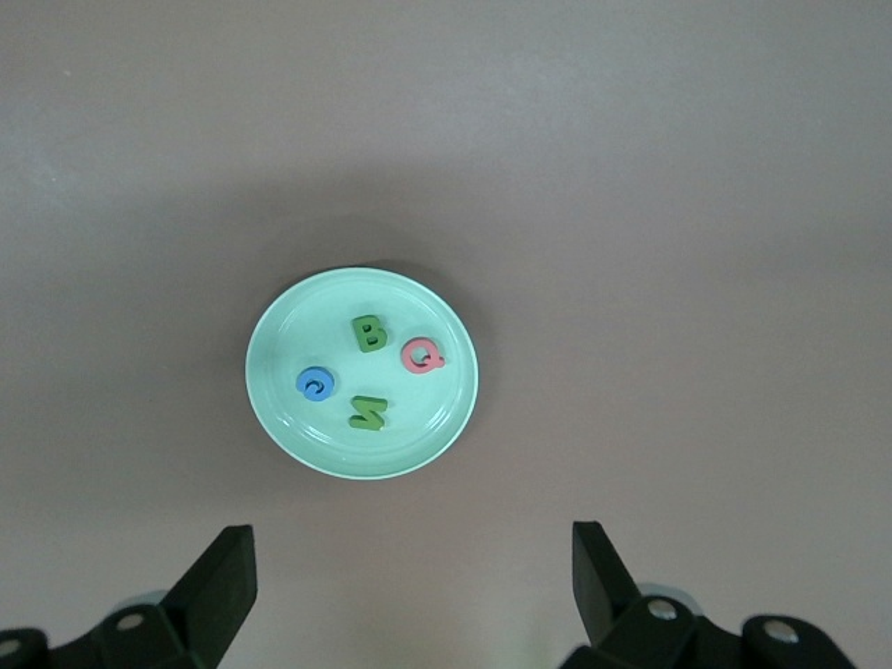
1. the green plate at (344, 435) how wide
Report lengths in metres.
0.197 m.
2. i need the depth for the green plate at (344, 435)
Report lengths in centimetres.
50.4 cm.
